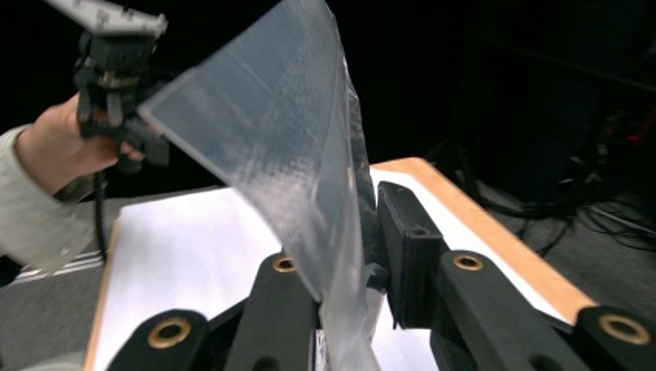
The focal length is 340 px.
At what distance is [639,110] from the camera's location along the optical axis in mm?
1564

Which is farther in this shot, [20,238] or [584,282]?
[584,282]

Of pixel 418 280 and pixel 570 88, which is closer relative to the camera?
pixel 418 280

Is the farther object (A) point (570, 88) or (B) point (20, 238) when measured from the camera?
(A) point (570, 88)

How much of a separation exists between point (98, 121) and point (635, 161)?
2175 millimetres

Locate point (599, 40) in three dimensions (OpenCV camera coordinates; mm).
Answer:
(971, -516, 1192)

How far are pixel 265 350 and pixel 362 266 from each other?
4.0cm

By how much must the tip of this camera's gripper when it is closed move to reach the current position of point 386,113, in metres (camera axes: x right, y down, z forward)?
(0.242, -0.314, 1.332)

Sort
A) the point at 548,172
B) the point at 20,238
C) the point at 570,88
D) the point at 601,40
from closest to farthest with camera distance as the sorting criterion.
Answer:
the point at 20,238, the point at 601,40, the point at 570,88, the point at 548,172

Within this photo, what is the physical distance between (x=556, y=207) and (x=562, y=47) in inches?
28.11

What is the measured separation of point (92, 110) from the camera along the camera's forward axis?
29.7 cm

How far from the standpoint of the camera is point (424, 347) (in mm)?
361

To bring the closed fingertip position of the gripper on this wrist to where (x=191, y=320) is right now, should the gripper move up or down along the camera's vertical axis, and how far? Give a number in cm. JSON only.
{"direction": "down", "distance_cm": 1.8}

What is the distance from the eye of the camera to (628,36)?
3.717 feet

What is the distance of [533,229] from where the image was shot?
154.3 cm

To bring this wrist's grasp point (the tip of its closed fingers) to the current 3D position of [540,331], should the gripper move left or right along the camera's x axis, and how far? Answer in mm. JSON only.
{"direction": "right", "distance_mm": 25}

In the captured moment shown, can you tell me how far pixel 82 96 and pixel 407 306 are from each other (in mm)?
339

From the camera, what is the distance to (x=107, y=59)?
0.954ft

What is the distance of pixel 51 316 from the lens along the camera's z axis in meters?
1.105

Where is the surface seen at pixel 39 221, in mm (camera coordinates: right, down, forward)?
(-312, 40, 362)

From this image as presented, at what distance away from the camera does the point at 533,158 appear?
60.44 inches

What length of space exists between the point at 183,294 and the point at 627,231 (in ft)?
6.315

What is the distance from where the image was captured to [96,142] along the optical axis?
34.1cm

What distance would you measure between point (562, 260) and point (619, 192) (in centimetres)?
71.4

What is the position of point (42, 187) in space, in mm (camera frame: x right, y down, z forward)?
(-302, 3, 353)

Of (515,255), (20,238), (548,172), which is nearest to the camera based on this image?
(20,238)

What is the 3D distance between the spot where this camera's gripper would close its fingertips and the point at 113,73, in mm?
298
